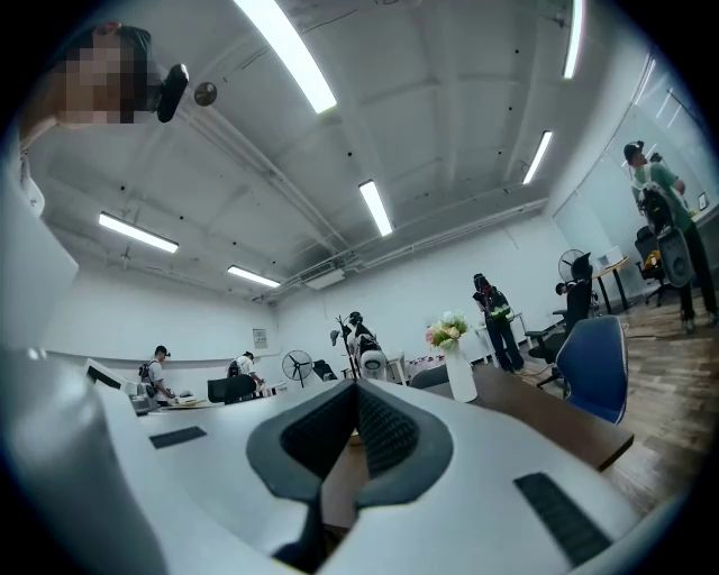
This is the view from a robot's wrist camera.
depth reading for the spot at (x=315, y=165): 2.08 m
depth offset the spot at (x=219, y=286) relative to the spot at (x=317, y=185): 0.70 m
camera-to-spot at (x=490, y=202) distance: 3.17 m
